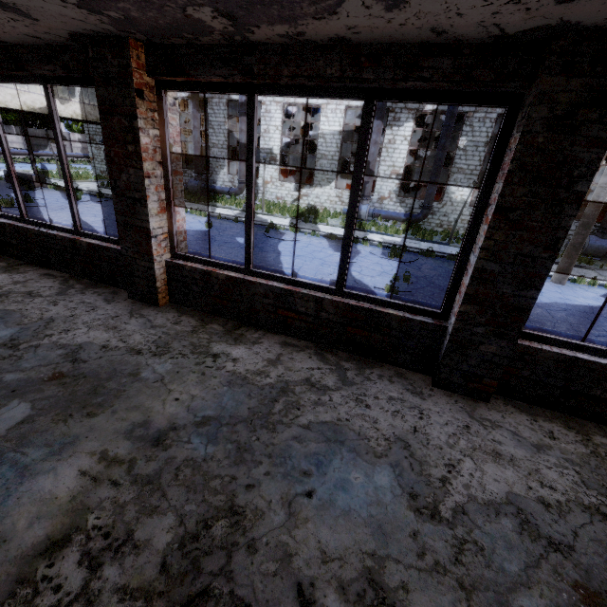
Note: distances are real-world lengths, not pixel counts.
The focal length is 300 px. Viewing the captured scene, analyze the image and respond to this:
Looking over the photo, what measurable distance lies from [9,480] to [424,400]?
3551 mm

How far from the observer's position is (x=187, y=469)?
2.31 metres

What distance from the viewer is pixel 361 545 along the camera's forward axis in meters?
1.96

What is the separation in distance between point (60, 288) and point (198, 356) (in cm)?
300

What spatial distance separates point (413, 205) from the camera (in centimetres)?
2066

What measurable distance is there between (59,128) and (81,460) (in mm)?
4687

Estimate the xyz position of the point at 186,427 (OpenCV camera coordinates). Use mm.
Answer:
(-1027, 1085, 2660)

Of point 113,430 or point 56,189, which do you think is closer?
point 113,430

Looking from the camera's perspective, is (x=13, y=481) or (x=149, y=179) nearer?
(x=13, y=481)

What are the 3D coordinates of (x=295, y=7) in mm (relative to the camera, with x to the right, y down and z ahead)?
(-59, -2151, 2203)

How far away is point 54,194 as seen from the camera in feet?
61.3

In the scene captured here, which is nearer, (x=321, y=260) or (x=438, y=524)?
(x=438, y=524)

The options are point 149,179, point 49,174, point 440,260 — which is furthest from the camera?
point 49,174

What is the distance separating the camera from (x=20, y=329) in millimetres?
3721

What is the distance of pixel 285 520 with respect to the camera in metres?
2.06

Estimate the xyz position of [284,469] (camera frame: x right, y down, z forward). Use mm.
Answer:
(-153, 1306, 2395)

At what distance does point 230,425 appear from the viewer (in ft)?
8.95

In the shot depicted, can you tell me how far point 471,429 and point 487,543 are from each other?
3.56 feet

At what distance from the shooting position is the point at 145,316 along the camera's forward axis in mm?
4301

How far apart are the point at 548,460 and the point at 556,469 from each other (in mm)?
83

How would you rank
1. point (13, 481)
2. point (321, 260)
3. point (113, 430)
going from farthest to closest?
point (321, 260) > point (113, 430) > point (13, 481)

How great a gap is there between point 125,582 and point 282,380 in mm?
1950

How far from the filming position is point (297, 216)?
1959 centimetres
